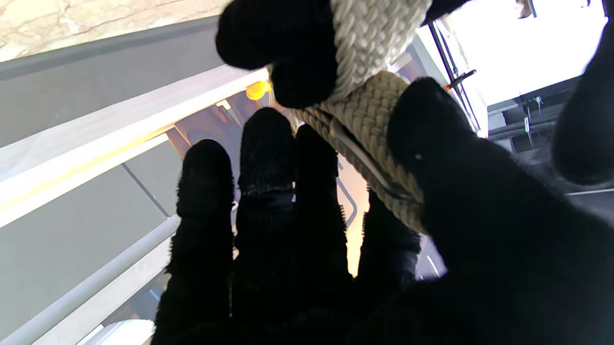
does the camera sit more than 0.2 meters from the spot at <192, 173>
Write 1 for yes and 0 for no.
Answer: 0
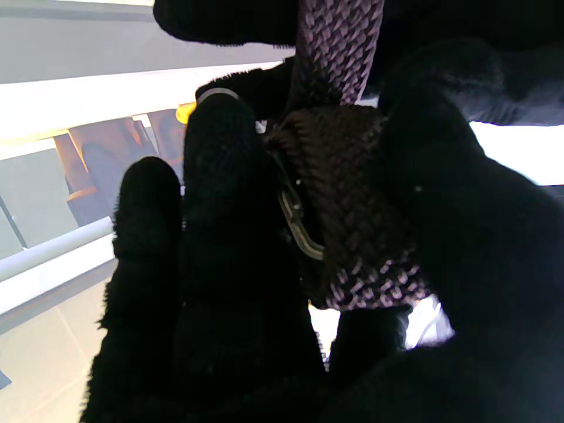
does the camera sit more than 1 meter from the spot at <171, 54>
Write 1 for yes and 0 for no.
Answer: 0
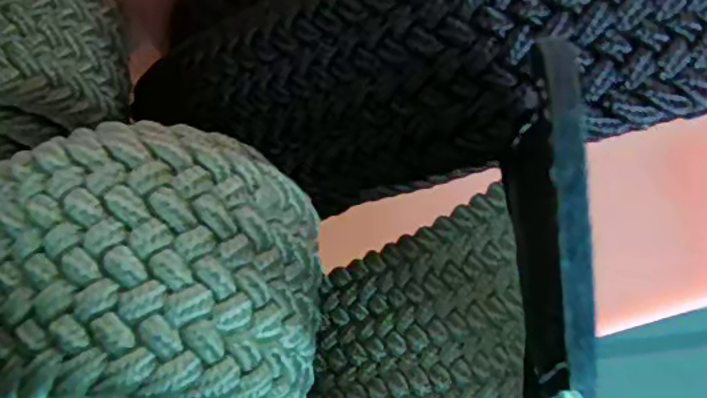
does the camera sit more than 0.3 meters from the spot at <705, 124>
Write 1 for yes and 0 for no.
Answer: 0
